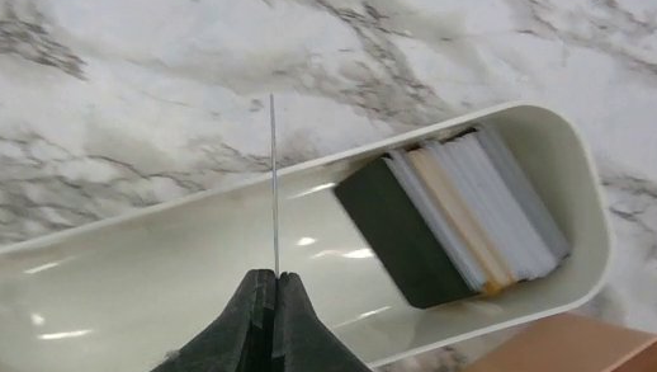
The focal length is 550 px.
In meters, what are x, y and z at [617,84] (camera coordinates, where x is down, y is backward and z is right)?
(-0.064, -0.362, 0.183)

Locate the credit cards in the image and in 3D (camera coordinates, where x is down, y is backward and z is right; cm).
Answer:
[453, 221], at (1.9, -28.7, 6.4)

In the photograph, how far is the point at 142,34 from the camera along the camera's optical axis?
32.7 centimetres

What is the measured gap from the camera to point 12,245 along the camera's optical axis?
0.302 m

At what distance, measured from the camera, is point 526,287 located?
0.954 feet

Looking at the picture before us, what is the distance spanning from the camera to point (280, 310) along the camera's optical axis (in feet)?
0.362

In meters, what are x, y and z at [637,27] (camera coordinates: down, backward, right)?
(-0.101, -0.367, 0.197)

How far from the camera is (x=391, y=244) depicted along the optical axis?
0.310 meters

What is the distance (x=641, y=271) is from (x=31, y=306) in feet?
1.224

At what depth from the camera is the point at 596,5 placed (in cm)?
36.5

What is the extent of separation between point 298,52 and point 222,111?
5.8cm

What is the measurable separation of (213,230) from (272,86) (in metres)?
0.093

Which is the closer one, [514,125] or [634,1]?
[514,125]

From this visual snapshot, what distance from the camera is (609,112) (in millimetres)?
360

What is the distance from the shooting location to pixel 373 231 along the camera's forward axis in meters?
0.318

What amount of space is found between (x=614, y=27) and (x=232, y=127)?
0.825 feet

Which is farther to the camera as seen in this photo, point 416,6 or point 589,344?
point 416,6
